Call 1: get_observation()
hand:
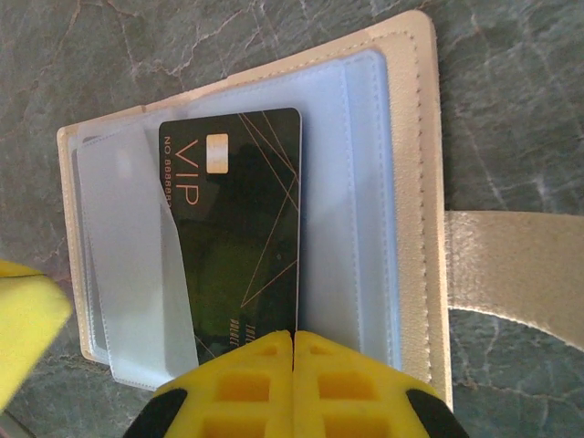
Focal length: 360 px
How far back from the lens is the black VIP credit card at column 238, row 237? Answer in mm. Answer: Approx. 99 mm
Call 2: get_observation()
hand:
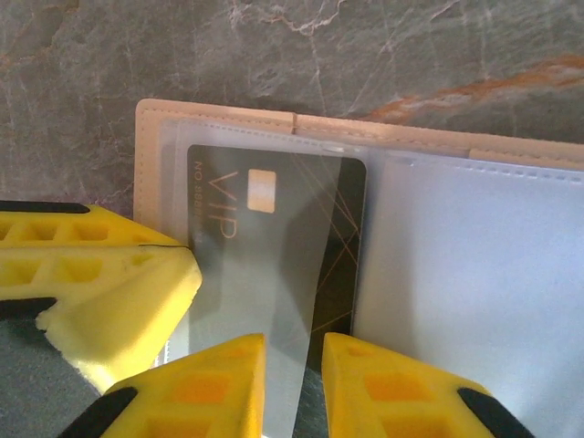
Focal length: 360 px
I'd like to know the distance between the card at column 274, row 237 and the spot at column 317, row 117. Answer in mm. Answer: Approx. 34 mm
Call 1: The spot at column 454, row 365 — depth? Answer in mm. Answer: Approx. 80 mm
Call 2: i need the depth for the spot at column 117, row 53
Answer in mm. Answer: Approx. 134 mm
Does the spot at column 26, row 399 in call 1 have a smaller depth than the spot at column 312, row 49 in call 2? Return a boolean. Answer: False
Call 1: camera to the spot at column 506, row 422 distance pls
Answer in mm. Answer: Approx. 75 mm
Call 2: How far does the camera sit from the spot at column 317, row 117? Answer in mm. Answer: Approx. 94 mm
